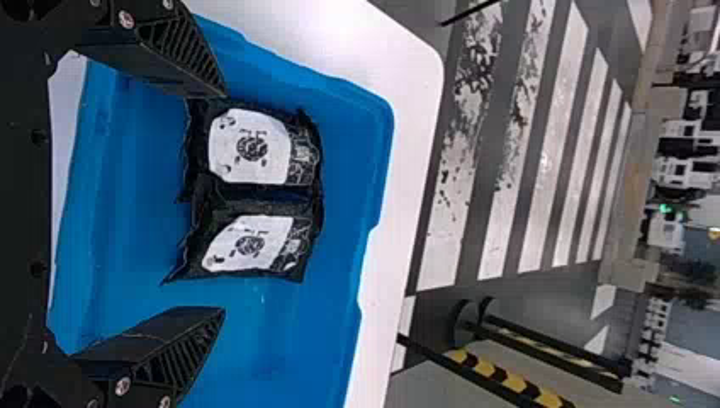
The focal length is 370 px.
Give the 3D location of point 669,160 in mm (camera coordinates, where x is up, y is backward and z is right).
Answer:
(845, -7315, 6221)

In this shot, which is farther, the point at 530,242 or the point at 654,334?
the point at 654,334

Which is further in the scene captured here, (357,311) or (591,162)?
(591,162)

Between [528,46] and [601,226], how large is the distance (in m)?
3.839

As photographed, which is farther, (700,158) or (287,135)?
(700,158)

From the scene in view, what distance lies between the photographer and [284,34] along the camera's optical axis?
0.335 meters

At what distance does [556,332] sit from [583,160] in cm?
200.7

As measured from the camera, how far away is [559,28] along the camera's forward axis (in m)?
2.814

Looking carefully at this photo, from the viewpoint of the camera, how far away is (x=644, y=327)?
9.598m

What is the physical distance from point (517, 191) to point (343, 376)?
2.676 meters

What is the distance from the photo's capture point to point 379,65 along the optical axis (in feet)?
1.400

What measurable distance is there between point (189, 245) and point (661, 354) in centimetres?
1271.5

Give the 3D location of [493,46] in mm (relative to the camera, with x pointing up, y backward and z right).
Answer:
(909, -2129, 774)

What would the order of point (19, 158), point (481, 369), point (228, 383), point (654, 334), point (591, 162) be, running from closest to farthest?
1. point (19, 158)
2. point (228, 383)
3. point (481, 369)
4. point (591, 162)
5. point (654, 334)

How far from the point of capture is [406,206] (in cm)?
50.9

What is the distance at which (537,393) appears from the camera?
6.741ft

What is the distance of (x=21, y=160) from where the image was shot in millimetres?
86

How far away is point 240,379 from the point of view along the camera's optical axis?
35.8 cm

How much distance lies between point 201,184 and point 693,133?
954.8cm

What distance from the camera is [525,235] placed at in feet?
9.902

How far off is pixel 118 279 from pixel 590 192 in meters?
5.016

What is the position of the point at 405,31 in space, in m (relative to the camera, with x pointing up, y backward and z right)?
(0.211, -0.450, 0.055)

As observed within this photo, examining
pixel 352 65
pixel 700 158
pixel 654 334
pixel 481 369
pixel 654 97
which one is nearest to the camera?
pixel 352 65
